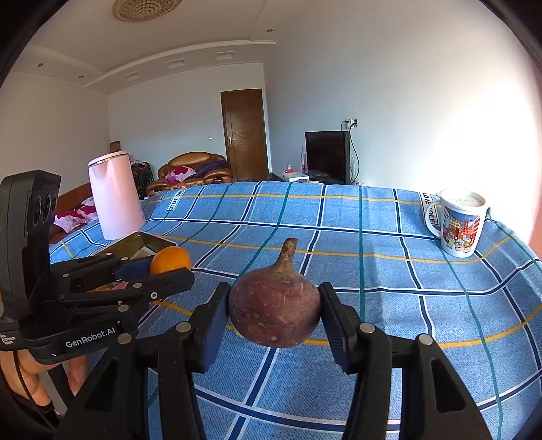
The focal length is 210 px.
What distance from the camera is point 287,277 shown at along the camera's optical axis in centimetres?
9.9

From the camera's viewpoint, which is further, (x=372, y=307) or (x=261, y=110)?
(x=261, y=110)

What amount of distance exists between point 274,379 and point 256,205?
35.6 centimetres

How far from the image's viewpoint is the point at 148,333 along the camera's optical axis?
0.594 ft

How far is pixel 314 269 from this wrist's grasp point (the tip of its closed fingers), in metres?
0.158

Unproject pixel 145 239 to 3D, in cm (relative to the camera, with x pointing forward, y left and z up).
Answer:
(33.9, 24.1, -1.2)

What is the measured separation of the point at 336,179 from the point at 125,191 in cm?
158.4

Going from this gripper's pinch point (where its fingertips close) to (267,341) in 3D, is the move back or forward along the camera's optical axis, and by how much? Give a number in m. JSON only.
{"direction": "back", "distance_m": 0.040}

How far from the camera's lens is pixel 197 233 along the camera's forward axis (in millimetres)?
414

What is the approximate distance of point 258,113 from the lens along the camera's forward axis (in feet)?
13.126

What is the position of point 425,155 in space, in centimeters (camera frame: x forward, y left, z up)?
(90.8, -88.1, 44.9)

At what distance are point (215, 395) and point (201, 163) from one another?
3.942 metres

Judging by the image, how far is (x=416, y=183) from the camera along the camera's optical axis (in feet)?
3.397

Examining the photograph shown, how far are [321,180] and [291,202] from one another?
1641mm

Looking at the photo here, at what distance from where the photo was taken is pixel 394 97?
0.975 meters

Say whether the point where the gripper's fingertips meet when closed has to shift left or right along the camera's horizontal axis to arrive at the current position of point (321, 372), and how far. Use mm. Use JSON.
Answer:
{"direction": "right", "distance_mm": 39}

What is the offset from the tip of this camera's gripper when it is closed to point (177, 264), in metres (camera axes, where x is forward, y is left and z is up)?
(0.027, 0.079, 0.011)

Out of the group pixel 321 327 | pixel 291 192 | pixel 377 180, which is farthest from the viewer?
pixel 377 180

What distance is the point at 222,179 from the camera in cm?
333.4

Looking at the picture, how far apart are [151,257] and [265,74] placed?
4770 millimetres

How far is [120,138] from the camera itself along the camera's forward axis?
3239 mm

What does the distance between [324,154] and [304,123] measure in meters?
0.930

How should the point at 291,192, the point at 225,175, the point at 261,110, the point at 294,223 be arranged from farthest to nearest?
the point at 261,110 → the point at 225,175 → the point at 291,192 → the point at 294,223

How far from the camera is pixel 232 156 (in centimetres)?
425.1

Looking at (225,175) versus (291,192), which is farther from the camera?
(225,175)

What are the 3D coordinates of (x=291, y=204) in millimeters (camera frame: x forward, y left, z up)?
(430, -36, 59)

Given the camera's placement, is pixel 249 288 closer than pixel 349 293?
Yes
